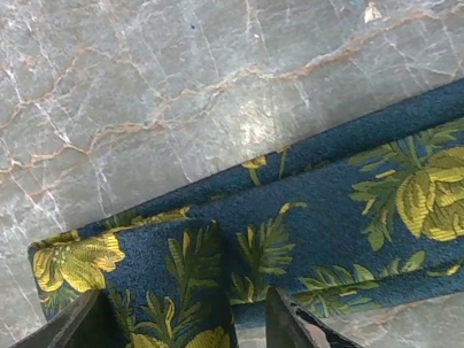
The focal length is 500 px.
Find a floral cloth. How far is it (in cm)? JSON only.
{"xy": [378, 217], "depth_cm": 12.9}
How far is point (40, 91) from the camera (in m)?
0.17
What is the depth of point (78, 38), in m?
0.16
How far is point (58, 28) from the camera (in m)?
0.16
